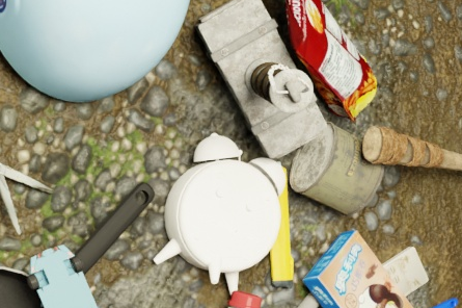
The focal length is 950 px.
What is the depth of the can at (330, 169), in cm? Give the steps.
Edges: (297, 150), (378, 188)
Physical size across the view ≈ 10.5 cm
Apparent size = √((378 − 297)² + (188 − 150)²) = 89 px
Distance from the camera = focal length × physical size / apparent size = 950 × 10.5 / 89 = 112.1 cm
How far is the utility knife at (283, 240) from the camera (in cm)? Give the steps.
Edges: (277, 162), (285, 286)
Physical size across the view ≈ 14.7 cm
Apparent size = √((285 − 277)² + (286 − 162)²) = 124 px
Distance from the camera = focal length × physical size / apparent size = 950 × 14.7 / 124 = 112.6 cm
